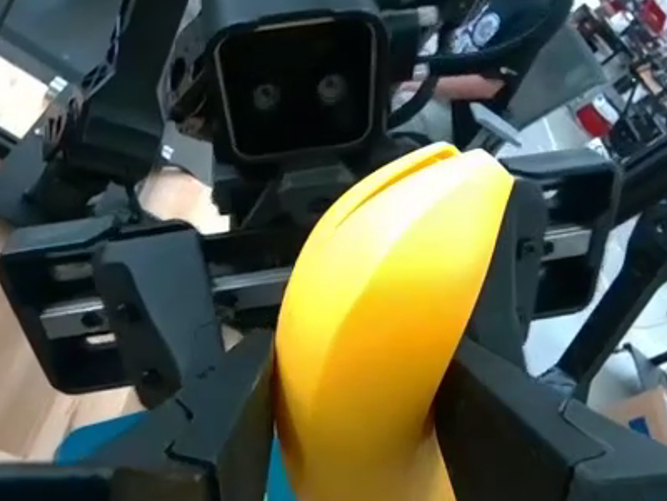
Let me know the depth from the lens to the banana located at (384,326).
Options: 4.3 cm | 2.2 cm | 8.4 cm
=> 8.4 cm
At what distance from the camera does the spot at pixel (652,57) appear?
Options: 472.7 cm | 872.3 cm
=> 472.7 cm
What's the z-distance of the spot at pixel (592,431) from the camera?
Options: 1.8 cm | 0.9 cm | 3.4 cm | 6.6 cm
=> 6.6 cm
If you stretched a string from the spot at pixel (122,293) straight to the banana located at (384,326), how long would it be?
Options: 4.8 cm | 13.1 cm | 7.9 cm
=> 7.9 cm
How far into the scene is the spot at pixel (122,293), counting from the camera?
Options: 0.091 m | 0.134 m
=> 0.134 m
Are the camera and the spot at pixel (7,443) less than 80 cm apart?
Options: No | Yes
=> Yes
